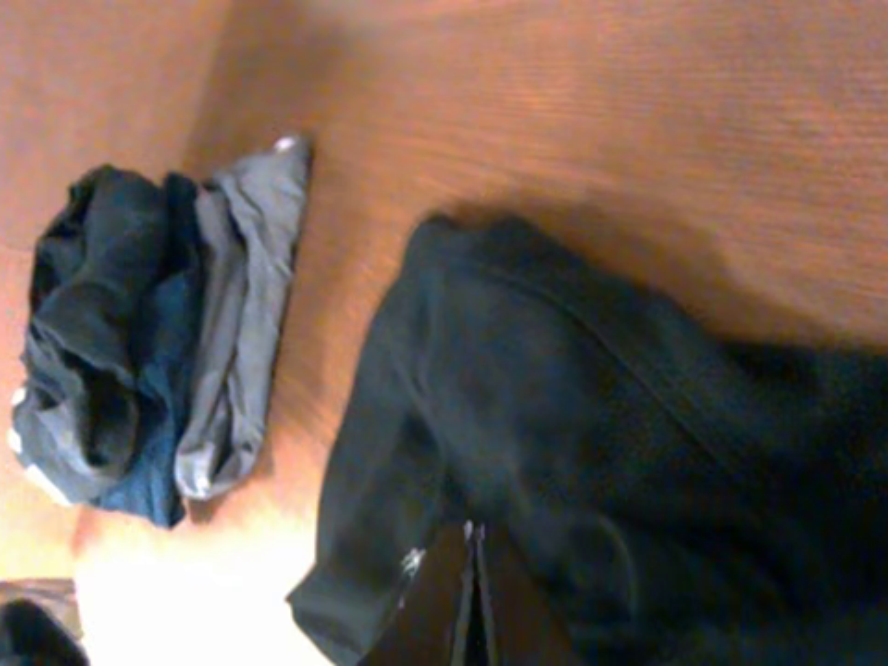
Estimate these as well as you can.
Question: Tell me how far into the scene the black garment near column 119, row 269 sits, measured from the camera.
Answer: around 0.389 meters

